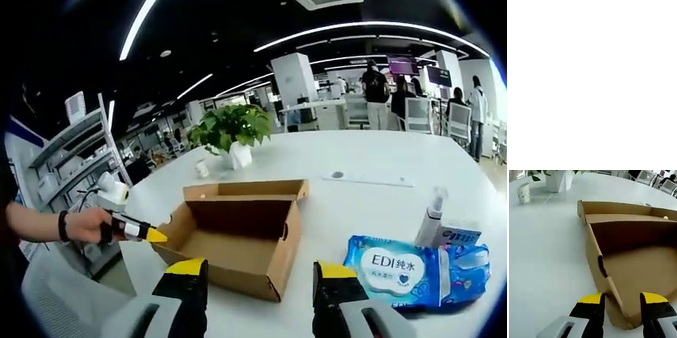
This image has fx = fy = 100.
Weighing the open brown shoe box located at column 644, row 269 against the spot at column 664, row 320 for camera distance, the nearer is the spot at column 664, row 320.
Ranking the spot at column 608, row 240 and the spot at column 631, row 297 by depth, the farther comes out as the spot at column 608, row 240.
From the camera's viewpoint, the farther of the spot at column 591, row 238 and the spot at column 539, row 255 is the spot at column 539, row 255.
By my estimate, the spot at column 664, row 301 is 70 millimetres from the camera.
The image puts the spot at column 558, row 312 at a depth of 156 millimetres.
